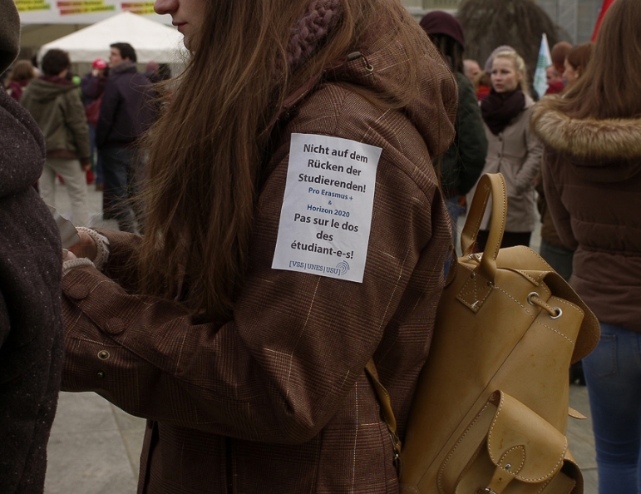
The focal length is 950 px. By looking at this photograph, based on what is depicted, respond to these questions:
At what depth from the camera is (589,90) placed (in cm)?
302

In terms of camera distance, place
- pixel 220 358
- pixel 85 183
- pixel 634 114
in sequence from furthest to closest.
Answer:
1. pixel 85 183
2. pixel 634 114
3. pixel 220 358

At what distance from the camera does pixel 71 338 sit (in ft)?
4.94

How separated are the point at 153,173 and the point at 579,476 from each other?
3.07ft

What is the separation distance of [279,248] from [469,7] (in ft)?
111

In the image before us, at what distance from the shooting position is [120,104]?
9.75 m

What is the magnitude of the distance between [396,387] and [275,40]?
0.63 metres

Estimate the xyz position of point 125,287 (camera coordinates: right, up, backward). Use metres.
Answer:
(-0.38, -0.08, -1.85)

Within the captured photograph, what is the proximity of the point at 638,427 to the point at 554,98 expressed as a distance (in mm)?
1075

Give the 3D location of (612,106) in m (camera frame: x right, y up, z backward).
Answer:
(0.87, 0.42, -2.91)

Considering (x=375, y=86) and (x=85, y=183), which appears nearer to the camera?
(x=375, y=86)

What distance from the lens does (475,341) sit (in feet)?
5.49

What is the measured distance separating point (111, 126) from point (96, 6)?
12.8 metres

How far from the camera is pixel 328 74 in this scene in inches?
59.6

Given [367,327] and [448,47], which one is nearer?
[367,327]

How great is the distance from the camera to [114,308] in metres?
1.54

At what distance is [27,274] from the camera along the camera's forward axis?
3.77 feet

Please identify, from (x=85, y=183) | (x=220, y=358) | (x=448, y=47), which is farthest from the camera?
(x=85, y=183)

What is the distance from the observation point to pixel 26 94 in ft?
30.7

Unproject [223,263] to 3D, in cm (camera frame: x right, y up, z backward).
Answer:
(-15, -3, -150)

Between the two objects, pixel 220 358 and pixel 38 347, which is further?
pixel 220 358

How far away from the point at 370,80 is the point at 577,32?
55.9 m

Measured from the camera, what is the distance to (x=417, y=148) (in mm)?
1515
